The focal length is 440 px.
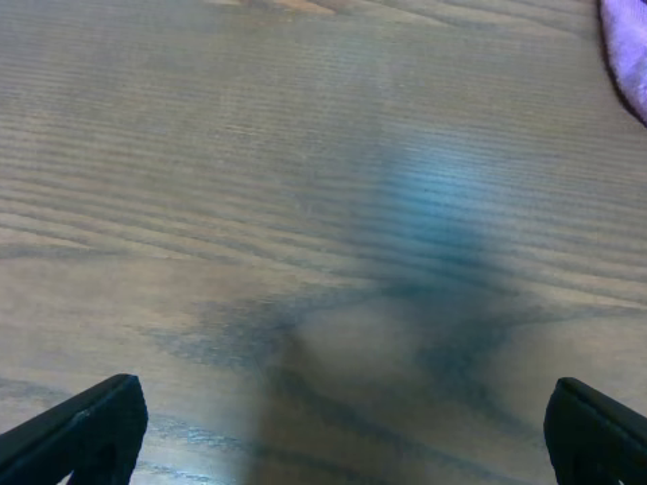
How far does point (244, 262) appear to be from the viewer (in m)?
0.21

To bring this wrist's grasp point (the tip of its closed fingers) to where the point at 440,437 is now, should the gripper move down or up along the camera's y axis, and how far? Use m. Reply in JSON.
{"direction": "down", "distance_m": 0.046}

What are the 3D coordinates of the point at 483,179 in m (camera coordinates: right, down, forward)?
(0.084, -0.033, 0.228)

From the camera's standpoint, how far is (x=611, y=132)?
240mm

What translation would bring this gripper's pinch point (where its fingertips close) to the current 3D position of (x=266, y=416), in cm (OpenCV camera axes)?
(-2.7, 3.8, 8.6)

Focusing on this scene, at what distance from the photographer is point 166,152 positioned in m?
0.24

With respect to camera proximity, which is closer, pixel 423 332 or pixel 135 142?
pixel 423 332

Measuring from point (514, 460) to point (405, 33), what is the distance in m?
0.24

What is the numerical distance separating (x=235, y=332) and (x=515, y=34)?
9.82 inches

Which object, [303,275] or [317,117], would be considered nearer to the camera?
[303,275]

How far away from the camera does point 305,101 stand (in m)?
0.25

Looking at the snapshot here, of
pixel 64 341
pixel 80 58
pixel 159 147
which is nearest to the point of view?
pixel 64 341

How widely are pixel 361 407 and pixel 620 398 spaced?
11.1cm

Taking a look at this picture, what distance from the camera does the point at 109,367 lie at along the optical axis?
191 mm

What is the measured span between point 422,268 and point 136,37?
22.7cm

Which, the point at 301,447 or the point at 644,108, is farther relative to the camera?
the point at 644,108

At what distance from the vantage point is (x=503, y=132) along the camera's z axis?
0.24 metres

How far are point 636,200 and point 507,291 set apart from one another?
0.09 meters

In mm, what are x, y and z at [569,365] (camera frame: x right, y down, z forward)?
(108, 54, 187)

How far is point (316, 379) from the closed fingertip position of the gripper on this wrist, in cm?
9.5

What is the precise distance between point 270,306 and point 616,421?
0.15 m

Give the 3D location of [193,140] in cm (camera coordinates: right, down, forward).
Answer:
(-7.1, -5.6, 24.2)

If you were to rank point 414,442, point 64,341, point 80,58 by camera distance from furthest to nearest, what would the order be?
point 80,58 → point 64,341 → point 414,442

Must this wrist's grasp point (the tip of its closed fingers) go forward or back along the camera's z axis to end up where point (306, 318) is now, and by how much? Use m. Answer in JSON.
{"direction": "forward", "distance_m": 0.104}

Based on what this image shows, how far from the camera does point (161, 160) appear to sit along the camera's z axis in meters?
0.24

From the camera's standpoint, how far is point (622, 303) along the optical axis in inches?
7.79

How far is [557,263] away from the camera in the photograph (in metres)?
0.21
